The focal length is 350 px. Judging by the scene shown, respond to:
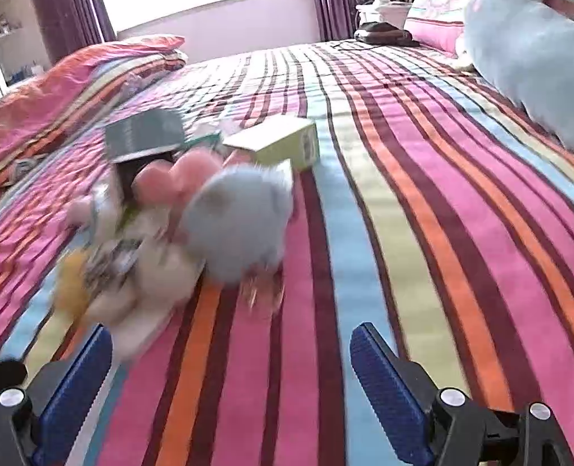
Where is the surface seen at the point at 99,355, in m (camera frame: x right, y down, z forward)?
(-0.058, 0.039, 0.092)

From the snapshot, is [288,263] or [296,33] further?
[296,33]

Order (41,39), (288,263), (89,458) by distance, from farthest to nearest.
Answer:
(41,39), (288,263), (89,458)

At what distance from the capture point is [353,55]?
37.82 inches

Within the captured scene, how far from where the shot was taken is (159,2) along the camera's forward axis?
2.358m

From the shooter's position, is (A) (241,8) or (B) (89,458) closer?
(B) (89,458)

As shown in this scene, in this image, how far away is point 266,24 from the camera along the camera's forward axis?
244.0 cm

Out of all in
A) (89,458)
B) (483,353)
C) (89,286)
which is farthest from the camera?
(89,286)

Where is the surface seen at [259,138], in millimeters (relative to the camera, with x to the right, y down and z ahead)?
(-26, -94, 335)

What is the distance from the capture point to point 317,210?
0.303m

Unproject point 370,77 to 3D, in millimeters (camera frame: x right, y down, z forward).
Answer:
(192, -338, 690)

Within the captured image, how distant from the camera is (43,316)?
0.783 feet

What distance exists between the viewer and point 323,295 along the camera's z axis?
22.5 centimetres

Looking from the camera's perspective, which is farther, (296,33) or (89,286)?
(296,33)

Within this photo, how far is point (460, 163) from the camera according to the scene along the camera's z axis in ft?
1.120

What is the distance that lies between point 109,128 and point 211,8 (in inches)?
106.52

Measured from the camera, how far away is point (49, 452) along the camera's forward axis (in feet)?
0.167

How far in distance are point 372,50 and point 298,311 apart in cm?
104.5

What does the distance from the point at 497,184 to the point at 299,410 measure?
28.3 cm

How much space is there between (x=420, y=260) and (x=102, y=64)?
105.0 cm

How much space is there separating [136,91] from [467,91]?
3.268 ft

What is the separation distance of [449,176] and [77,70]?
970 mm

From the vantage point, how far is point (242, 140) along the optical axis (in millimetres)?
339
